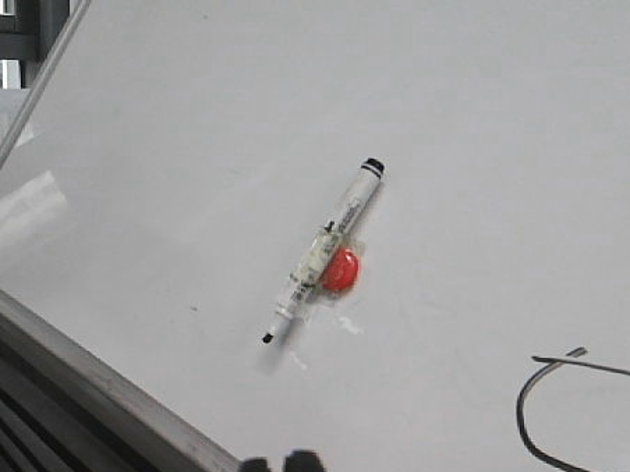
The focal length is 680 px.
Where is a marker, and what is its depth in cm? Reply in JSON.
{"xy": [304, 277], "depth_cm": 43.9}
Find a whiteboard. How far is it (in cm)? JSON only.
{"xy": [544, 216], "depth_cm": 38.4}
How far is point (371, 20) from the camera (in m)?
0.485
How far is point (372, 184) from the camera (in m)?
0.445
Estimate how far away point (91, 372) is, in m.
0.538
